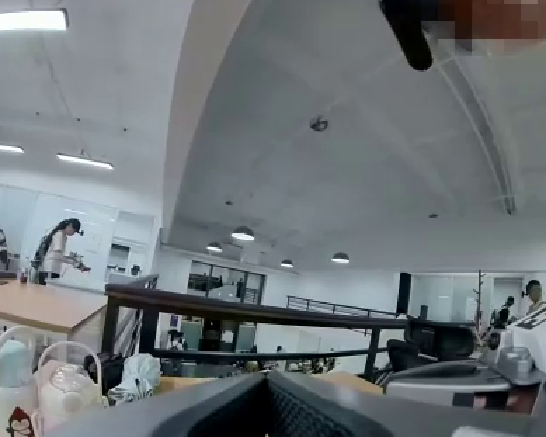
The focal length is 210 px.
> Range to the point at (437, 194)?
3.95 metres
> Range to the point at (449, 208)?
4.22 metres
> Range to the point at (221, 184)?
4.97 metres
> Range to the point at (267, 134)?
3.47 metres
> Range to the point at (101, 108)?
3.13 metres
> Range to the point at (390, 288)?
5.47 metres
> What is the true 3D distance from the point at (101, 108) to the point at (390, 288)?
8.00 metres
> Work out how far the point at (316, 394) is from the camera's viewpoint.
0.06 metres
